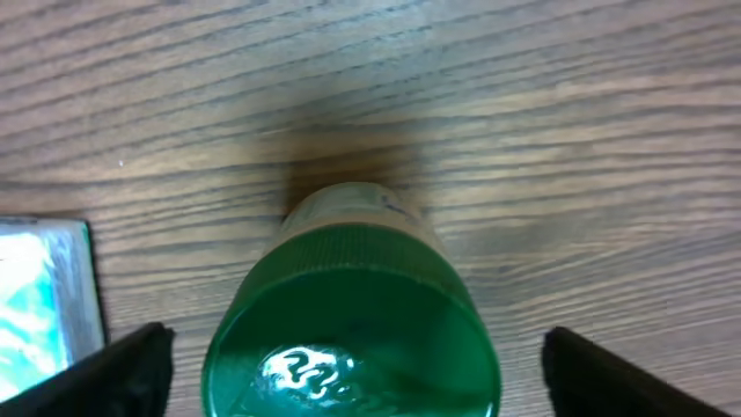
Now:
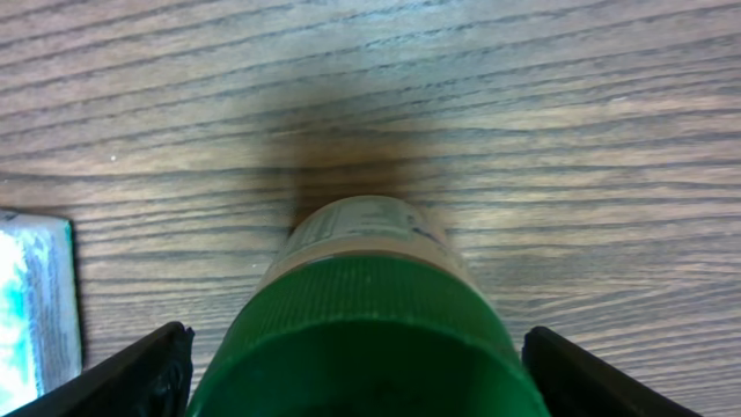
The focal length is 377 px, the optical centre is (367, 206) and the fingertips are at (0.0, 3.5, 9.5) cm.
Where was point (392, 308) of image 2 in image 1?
[361, 260]
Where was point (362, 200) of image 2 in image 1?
[345, 186]
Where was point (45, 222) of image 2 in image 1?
[64, 225]
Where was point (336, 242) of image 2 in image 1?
[319, 219]
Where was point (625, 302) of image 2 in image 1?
[584, 263]
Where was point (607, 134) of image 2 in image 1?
[557, 115]
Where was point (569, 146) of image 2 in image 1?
[524, 128]
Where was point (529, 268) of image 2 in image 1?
[498, 238]
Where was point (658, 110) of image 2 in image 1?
[599, 91]
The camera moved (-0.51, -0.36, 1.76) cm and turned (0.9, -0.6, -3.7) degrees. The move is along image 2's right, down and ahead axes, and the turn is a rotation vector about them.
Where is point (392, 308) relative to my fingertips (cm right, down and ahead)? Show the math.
Same point in image 1: (361, 260)
Lens distortion: small
Without the rotation = (361, 260) rotated by (-0.9, 0.6, 3.7) degrees = (361, 266)
Disparity in y = 266 - 308 = -42 px
Pixels from centre = 266 - 206 = 60 px
Depth = (focal length · move down - pixels from centre · move ahead) / disparity = (377 · (-0.36) - 60 · 1.76) / (-42) = (-135.72 - 105.6) / (-42) = -241.32 / (-42) = 5.7 cm
Right of the camera = (x - centre x) · depth / focal length = (392 - 367) · 5.7 / 377 = 0.4 cm
Down from the camera = (y - centre y) · depth / focal length = (308 - 206) · 5.7 / 377 = 1.5 cm
Offset = (right, down, depth) - fingertips = (0.4, 1.5, 5.7) - (0.0, 3.5, 9.5) = (0.4, -2.0, -3.8) cm
Between the fingers? no
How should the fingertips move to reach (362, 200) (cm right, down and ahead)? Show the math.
Same point in image 1: (345, 186)
Lens distortion: small
Without the rotation = (345, 186) rotated by (-0.9, 0.6, 3.7) degrees = (350, 191)
Disparity in x = 350 - 362 = -12 px
Pixels from centre = 350 - 367 = -17 px
Depth = (focal length · move right - pixels from centre · move ahead) / disparity = (377 · (-0.51) - (-17) · 1.76) / (-12) = (-192.27 - (-29.92)) / (-12) = -162.35 / (-12) = 13.5 cm
Right of the camera = (x - centre x) · depth / focal length = (362 - 367) · 13.5 / 377 = -0.2 cm
Down from the camera = (y - centre y) · depth / focal length = (200 - 206) · 13.5 / 377 = -0.2 cm
Offset = (right, down, depth) - fingertips = (-0.2, -0.2, 13.5) - (0.0, 3.5, 9.5) = (-0.2, -3.7, 4.0) cm
Between the fingers? no
